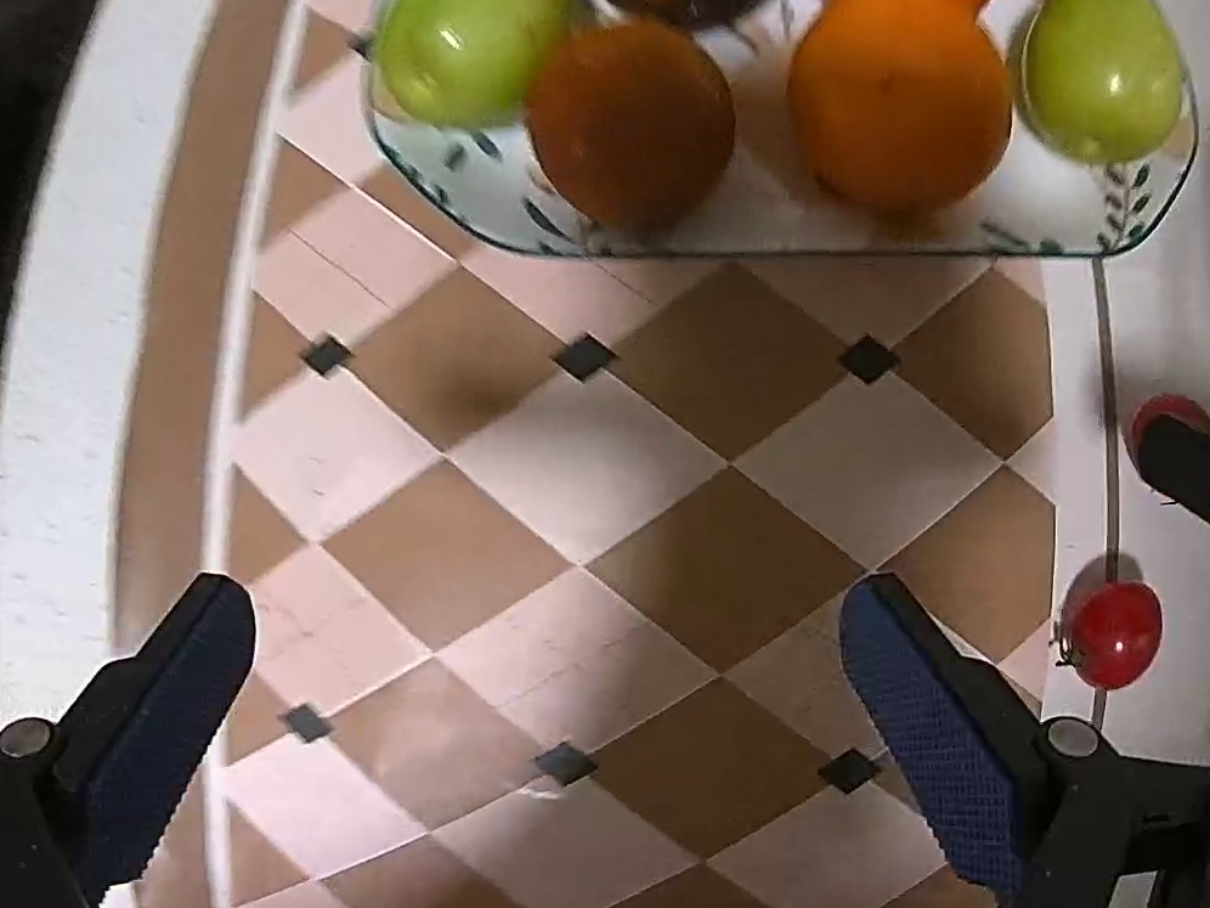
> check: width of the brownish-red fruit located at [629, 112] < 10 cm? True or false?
True
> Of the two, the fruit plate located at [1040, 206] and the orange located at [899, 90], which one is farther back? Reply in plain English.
Depth comparison of the fruit plate located at [1040, 206] and the orange located at [899, 90]: the farther is the fruit plate.
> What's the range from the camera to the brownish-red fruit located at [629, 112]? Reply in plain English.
From where the picture was taken, the brownish-red fruit located at [629, 112] is about 16.7 cm away.
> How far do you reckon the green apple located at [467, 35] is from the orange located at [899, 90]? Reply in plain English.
The distance of the green apple located at [467, 35] from the orange located at [899, 90] is about 11.1 cm.
